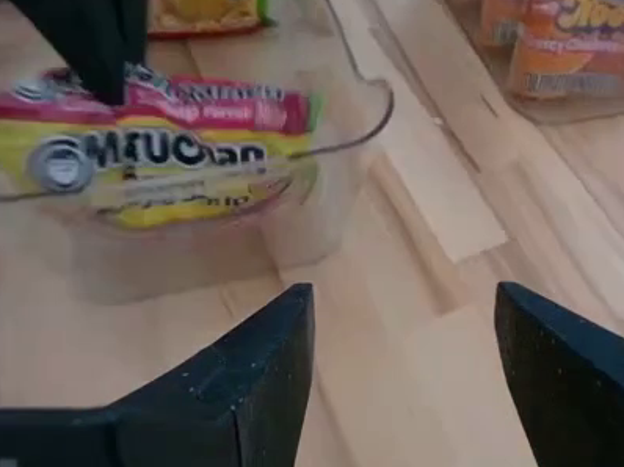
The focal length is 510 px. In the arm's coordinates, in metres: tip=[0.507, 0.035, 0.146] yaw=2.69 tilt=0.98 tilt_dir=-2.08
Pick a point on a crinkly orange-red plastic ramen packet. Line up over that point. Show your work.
Crinkly orange-red plastic ramen packet: at (598, 47)
Going straight down, the gripper lands at: (356, 445)
Gap right in the picture: about 0.157 m
Gap up in the picture: about 0.243 m
Picture right, in the arm's axes = (cos(yaw), sin(yaw)) = (cos(2.69), sin(2.69)) = (-0.900, 0.436)
Picture up, in the arm's axes = (-sin(yaw), cos(yaw)) = (-0.436, -0.900)
Move = gap right * picture right + gap up * picture up = 0.157 * (-0.900, 0.436) + 0.243 * (-0.436, -0.900) = (-0.247, -0.150) m
Goal = tip + move = (0.507, 0.035) + (-0.247, -0.150) = (0.260, -0.115) m
Distance to move = sqrt((-0.247)^2 + (-0.150)^2) = 0.289 m
Lined up already (within 0.02 m)? 0.289 >= 0.02, so no
